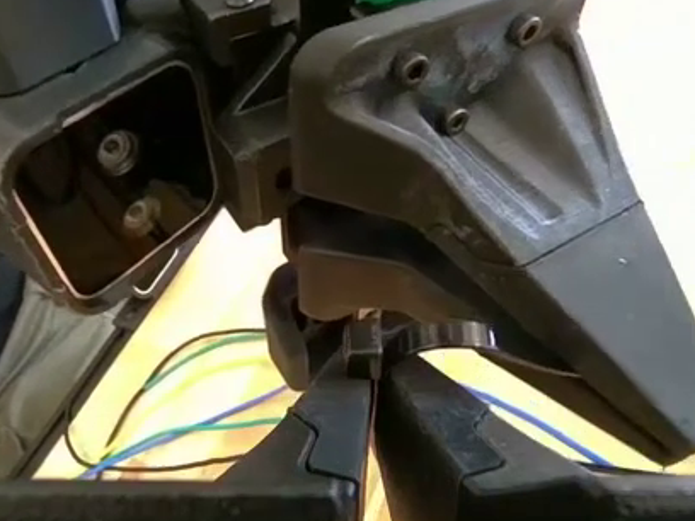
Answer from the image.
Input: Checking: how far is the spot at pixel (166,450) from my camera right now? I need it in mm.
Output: The spot at pixel (166,450) sits about 279 mm away.
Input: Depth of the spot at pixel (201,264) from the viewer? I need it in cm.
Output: I'd say 37.3 cm.
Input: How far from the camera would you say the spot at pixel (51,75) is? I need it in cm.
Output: 9.7 cm, roughly.
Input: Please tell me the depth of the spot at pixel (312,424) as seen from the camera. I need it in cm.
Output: Roughly 6.8 cm from the viewpoint.
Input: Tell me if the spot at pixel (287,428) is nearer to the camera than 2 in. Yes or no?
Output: no
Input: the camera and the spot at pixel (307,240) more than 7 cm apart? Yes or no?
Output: yes
